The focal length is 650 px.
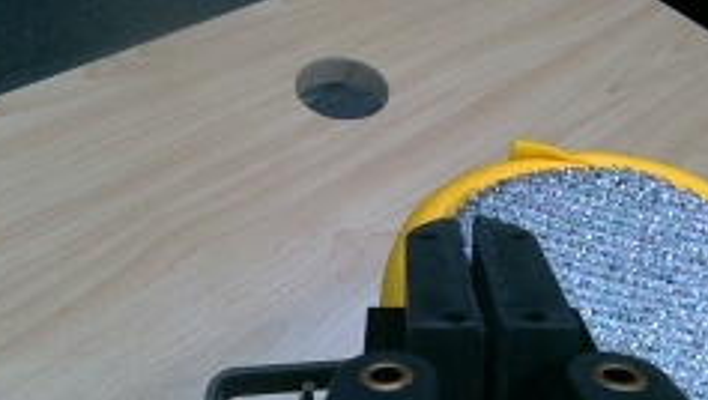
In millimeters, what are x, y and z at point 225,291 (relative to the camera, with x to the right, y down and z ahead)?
(-51, 37, 265)

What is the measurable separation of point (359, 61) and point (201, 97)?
0.295ft

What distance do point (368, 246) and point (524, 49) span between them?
0.599 feet

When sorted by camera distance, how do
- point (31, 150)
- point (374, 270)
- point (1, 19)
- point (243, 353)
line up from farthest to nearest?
point (1, 19) > point (31, 150) > point (374, 270) > point (243, 353)

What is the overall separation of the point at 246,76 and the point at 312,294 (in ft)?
0.452

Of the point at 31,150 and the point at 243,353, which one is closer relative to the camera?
the point at 243,353

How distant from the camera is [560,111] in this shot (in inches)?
14.11

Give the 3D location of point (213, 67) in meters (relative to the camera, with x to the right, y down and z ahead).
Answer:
(-0.073, -0.069, 0.352)

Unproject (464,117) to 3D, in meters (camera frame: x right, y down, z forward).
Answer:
(0.060, -0.044, 0.347)

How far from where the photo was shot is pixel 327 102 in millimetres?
350

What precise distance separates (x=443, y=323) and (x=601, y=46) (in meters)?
0.376

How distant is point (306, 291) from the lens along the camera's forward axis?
0.269 m

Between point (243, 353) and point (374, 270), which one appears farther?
point (374, 270)

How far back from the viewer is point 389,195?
30.7 centimetres

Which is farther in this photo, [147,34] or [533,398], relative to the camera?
[147,34]

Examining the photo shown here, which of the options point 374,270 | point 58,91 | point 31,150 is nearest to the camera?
point 374,270

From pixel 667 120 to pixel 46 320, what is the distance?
0.331 m

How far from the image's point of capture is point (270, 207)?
295 mm

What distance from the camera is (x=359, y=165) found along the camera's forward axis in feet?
1.041

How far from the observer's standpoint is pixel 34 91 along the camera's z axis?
12.88 inches

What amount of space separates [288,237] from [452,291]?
0.671 feet

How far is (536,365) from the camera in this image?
0.247 ft

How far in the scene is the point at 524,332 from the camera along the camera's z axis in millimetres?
75
